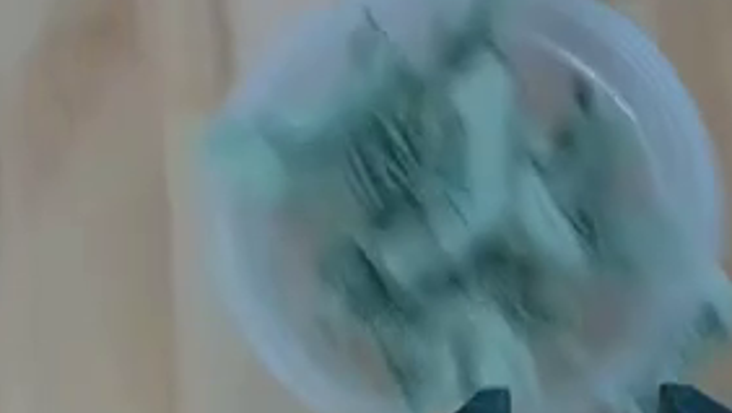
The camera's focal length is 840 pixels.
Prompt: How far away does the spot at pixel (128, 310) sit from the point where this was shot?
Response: Close to 22.7cm.

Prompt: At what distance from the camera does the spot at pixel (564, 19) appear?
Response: About 18.7cm.

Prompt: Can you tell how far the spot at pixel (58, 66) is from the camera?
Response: Around 24.9cm.

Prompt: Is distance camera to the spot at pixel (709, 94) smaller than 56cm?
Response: Yes

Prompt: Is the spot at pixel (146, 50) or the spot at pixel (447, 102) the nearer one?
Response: Closer: the spot at pixel (447, 102)

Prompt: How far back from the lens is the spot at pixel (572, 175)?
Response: Around 18.5cm.

